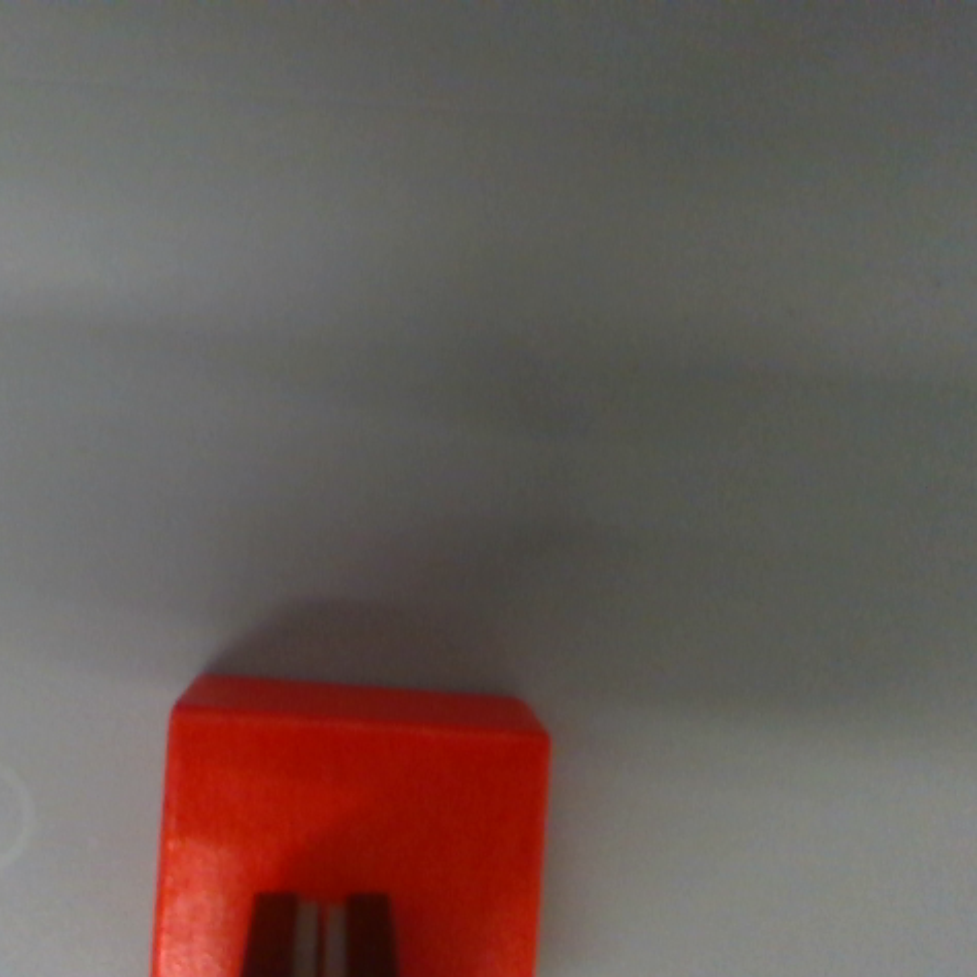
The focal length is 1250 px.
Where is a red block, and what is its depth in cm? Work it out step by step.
Location: (324, 792)
Edge pixels: (163, 830), (540, 856)
Size in pixels = √((540 − 163)² + (856 − 830)²) = 378 px
True size ≈ 4.3 cm
Depth = focal length × true size ÷ size in pixels = 1250 × 4.3 ÷ 378 = 14.2 cm
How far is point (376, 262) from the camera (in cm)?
16.2
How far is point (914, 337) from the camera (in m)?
0.160
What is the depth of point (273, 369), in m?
0.163
